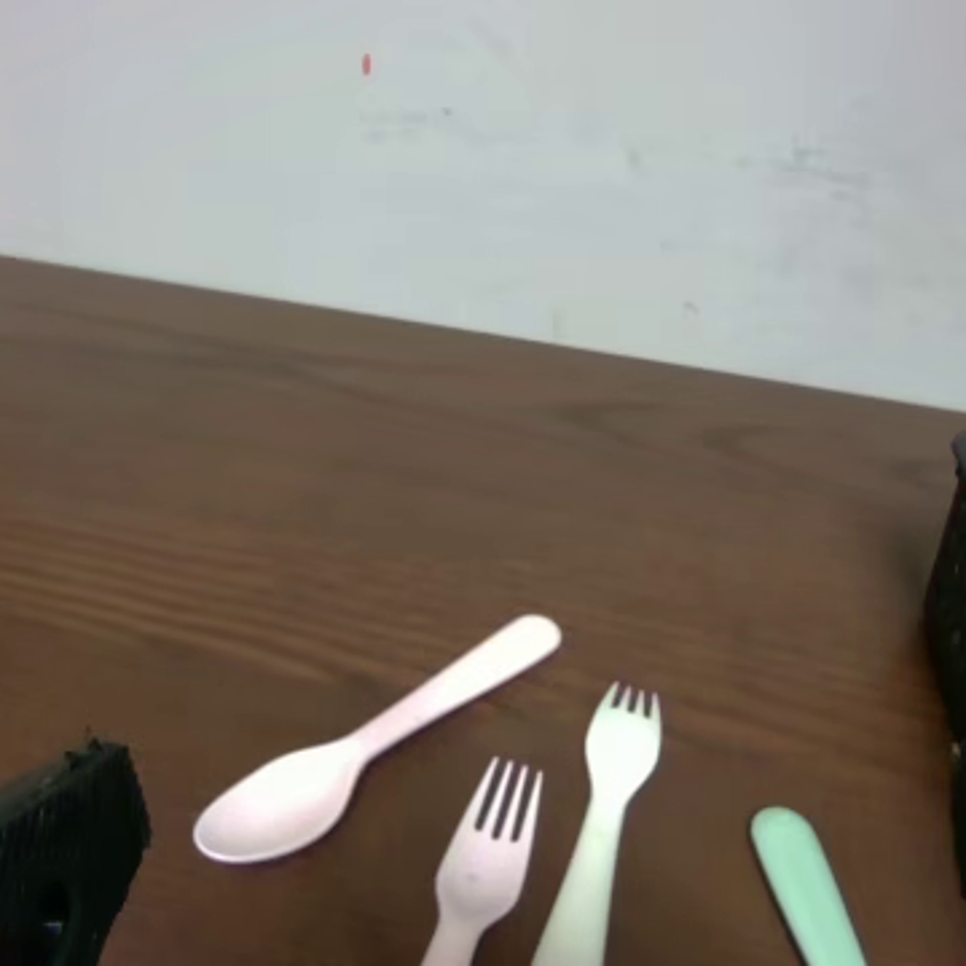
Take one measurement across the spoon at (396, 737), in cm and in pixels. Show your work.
Actual span ~ 15.0 cm
Endpoints: (204, 853), (559, 641)
Span in the image = sqrt((559 - 204)**2 + (853 - 641)**2) = 413 px
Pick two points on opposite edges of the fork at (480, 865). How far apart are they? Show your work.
Actual span ~ 2.6 cm
Endpoints: (443, 858), (525, 875)
Span in the image = sqrt((525 - 443)**2 + (875 - 858)**2) = 84 px
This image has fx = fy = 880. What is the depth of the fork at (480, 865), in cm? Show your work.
Depth = focal length * actual span / span in the image = 880 * 2.6 / 84 = 27.2 cm
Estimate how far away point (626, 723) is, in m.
0.319
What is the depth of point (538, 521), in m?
0.433
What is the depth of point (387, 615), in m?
0.363
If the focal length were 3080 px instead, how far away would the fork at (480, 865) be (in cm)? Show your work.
Depth = focal length * actual span / span in the image = 3080 * 2.6 / 84 = 95.3 cm
